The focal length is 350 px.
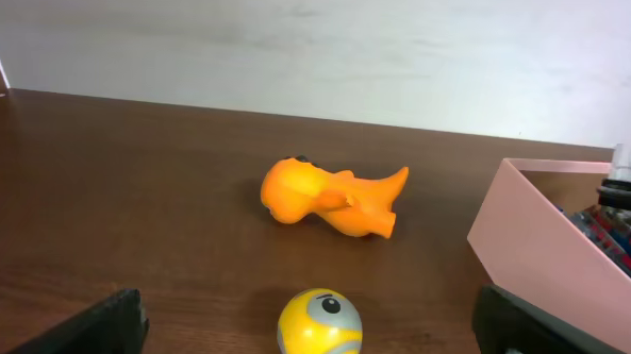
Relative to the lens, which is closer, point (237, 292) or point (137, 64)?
point (237, 292)

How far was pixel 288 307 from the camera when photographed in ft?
0.760

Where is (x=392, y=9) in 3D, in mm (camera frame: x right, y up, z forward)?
(116, 254, 525)

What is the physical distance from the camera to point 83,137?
1.594 feet

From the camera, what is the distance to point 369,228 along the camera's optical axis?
1.105 ft

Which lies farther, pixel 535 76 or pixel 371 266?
pixel 535 76

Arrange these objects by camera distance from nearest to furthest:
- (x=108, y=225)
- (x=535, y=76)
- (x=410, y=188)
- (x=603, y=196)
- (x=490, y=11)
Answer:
(x=603, y=196) → (x=108, y=225) → (x=410, y=188) → (x=490, y=11) → (x=535, y=76)

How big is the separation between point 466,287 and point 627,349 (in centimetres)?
12.4

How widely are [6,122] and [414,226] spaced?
0.595 m

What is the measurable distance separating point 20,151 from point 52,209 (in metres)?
0.155

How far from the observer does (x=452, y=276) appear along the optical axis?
0.330 meters

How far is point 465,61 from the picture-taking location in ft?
1.841

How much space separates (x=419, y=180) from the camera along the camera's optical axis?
474mm

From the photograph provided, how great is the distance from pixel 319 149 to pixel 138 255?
29.1cm

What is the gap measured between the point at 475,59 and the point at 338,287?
0.452 meters

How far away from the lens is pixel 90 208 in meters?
0.362

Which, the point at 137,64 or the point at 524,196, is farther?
the point at 137,64

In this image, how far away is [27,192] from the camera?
37.4 cm

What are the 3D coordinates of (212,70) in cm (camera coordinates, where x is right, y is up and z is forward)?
(-17.4, 17.9, 58.2)

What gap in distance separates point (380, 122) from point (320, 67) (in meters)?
0.145

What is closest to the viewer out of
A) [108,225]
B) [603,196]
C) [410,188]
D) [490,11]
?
[603,196]

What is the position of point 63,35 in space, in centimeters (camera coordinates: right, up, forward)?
(-41.4, 23.2, 56.2)

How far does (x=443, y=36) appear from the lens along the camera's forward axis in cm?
54.3
